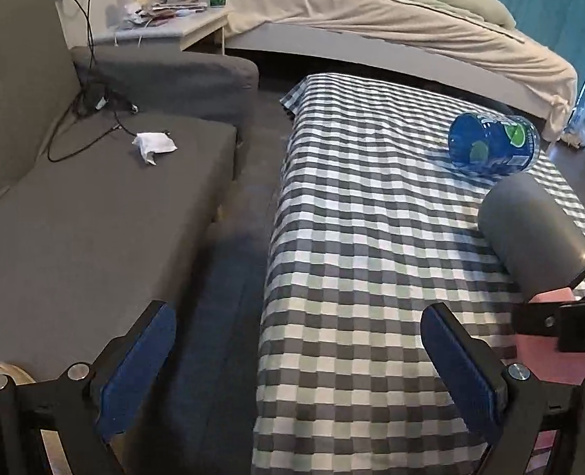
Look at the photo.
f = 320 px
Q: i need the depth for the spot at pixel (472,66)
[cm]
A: I'd say 113.3 centimeters.
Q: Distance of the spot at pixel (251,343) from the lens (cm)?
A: Roughly 66.0 centimeters from the viewpoint.
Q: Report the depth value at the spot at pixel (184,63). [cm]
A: Estimated at 64.2 centimeters.
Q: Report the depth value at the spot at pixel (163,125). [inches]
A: 26.7 inches from the camera.
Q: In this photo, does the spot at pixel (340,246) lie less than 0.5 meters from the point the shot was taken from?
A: yes
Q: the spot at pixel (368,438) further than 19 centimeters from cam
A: no
